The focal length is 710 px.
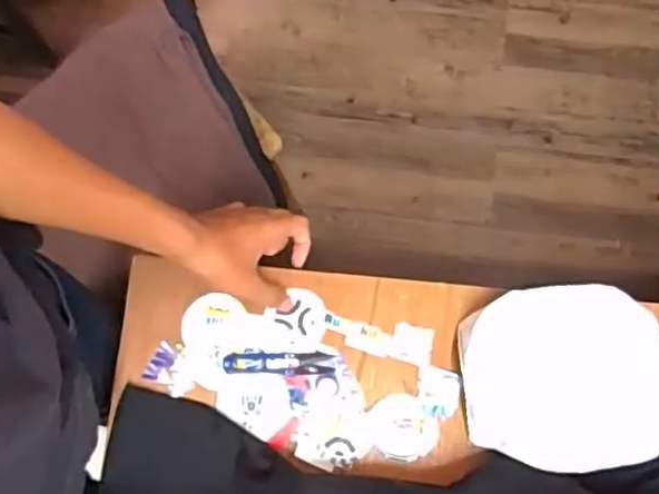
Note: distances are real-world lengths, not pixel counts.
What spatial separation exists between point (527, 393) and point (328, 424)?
18.5 cm

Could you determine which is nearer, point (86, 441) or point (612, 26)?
point (86, 441)

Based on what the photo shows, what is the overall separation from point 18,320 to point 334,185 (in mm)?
1128

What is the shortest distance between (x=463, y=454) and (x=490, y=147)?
3.375 feet

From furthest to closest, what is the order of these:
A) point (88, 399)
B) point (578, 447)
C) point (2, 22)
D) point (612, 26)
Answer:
point (612, 26) → point (2, 22) → point (578, 447) → point (88, 399)

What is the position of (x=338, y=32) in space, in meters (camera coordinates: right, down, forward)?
(0.021, -0.488, 1.608)

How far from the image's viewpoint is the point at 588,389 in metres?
0.641

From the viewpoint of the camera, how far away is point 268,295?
2.113 ft

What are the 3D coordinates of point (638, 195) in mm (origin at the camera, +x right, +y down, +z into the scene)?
(676, -113, 1564)

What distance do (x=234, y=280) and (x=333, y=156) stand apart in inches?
37.70

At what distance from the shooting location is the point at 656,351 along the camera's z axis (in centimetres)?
63.6

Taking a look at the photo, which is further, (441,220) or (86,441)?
(441,220)

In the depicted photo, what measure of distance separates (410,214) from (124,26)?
0.759 meters

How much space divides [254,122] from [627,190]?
3.103 feet

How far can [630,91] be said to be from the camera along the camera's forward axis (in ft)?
5.310

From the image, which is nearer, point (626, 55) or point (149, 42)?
point (149, 42)

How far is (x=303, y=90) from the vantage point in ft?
5.194

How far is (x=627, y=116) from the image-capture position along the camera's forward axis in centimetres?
160.2

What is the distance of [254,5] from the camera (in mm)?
1604

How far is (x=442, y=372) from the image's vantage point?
682mm

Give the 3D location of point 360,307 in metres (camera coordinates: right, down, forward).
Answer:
(0.030, 0.060, 0.697)

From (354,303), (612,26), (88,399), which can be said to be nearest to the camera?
(88,399)

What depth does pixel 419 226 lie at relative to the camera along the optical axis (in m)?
1.533
